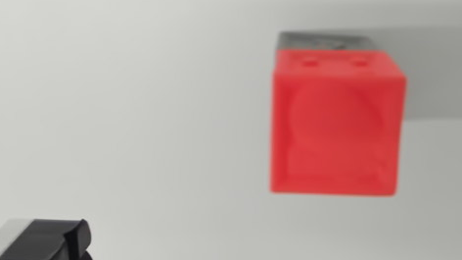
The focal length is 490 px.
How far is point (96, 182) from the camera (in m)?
0.324
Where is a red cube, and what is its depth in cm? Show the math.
Pixel: (340, 88)
Endpoints: (273, 111), (402, 117)
Span in pixels = √((402 - 273)² + (117 - 111)²) = 129 px
True span ≈ 5.2 cm
Depth = focal length · true span / span in pixels = 490 · 5.2 / 129 = 19.8 cm
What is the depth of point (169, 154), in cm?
31.9
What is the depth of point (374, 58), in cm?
23.2
